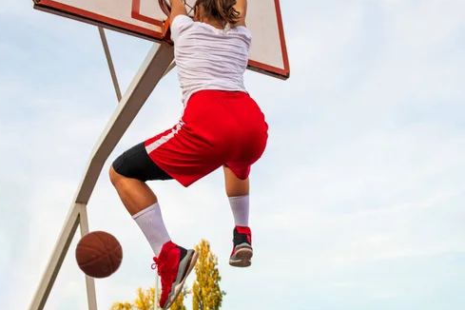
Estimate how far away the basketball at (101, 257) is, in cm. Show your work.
Edge pixels: (75, 254), (122, 254)
Physical size ≈ 23.2 cm
Size in the image = 122 − 75 = 47 px
Focal length ≈ 520 px
Distance from the camera = focal length × physical size ÷ size in the image = 520 × 23.2 ÷ 47 = 256.7 cm
